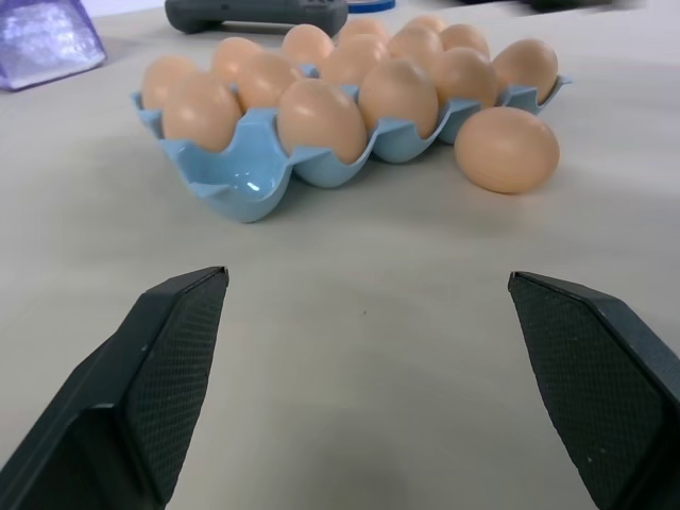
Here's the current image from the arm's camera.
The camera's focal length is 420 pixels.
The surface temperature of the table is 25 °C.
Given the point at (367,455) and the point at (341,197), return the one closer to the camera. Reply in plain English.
Of the point at (341,197) and the point at (367,455), the one nearer the lens is the point at (367,455).
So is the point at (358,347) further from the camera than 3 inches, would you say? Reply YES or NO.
YES.
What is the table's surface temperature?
25 °C
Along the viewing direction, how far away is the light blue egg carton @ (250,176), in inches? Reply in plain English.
The light blue egg carton @ (250,176) sits 8.0 inches from the camera.
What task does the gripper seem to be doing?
Placing eggs in a tray.
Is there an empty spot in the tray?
Yes, at the front corner.
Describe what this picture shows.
An open dark gripper faces a pale tabletop with a light blue tray of brown eggs and one loose egg beside it.
